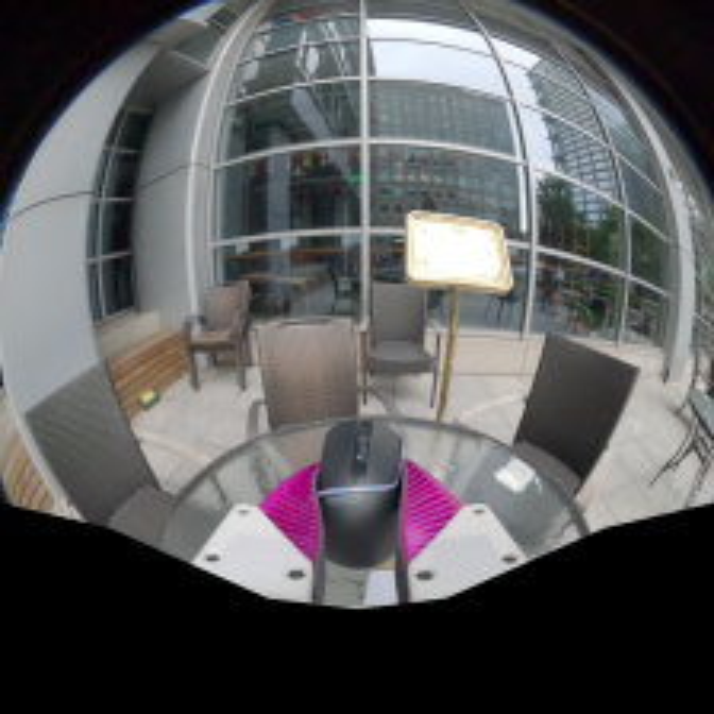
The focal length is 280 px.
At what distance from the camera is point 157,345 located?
7.716 ft

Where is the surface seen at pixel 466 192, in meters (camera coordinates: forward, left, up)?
(2.292, -1.098, 1.640)

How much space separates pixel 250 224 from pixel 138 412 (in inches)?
93.18

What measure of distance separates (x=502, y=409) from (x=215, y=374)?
290.8cm

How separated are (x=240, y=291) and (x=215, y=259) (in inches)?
25.55

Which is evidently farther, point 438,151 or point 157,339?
point 157,339

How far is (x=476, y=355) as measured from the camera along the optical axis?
274.5cm

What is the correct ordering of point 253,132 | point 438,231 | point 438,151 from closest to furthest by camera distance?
point 438,231 < point 438,151 < point 253,132

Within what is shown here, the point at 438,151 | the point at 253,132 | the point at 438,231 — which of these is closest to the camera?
the point at 438,231

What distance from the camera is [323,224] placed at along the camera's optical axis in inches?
105.92

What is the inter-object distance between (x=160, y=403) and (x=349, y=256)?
2.45 meters

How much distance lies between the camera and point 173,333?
2.62m

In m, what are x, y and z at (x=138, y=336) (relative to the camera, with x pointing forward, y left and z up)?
(2.437, 2.502, 0.226)

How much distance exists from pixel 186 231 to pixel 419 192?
8.055 ft

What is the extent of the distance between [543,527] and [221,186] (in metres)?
3.82

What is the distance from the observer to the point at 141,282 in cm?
265.2

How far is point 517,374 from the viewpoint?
274.8cm

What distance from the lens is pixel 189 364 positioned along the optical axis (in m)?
2.37

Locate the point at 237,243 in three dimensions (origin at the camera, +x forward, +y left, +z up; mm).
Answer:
(2898, 1423, 1330)

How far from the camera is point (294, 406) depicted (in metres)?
1.37

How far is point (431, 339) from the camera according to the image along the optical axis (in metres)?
2.75

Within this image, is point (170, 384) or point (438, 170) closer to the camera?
point (438, 170)

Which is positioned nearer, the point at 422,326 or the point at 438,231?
the point at 438,231
